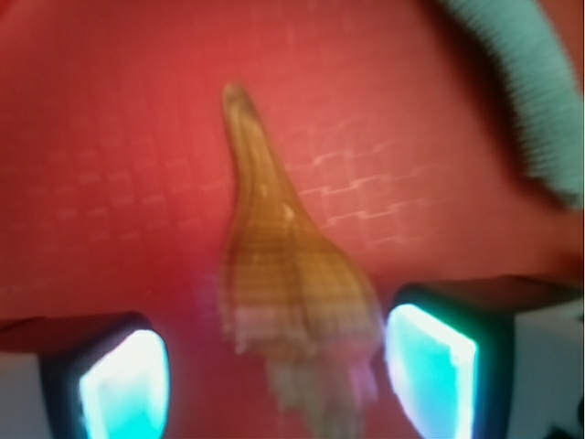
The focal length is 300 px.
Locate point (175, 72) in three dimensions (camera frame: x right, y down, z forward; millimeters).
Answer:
(-27, -40, 78)

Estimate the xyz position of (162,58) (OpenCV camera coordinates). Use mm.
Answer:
(-31, -44, 78)

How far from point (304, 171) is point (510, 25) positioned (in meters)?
0.061

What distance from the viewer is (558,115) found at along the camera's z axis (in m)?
0.065

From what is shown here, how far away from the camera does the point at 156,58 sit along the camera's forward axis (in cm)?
7.8

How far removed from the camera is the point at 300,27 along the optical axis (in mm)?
79

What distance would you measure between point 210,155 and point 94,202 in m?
0.033

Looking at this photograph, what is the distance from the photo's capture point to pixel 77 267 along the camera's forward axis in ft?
0.247

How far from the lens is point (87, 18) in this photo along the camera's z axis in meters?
0.078

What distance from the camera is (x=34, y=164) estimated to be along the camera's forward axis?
76 millimetres

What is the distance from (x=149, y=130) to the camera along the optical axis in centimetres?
7.7

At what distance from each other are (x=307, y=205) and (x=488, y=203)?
49mm

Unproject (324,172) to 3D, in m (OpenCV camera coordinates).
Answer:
(0.012, -0.013, 0.078)

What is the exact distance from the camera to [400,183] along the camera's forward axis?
77 millimetres

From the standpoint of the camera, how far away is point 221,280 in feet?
0.252

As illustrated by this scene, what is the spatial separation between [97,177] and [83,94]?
0.077 ft

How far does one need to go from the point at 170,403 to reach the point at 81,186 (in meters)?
0.061

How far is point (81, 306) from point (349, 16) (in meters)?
0.106
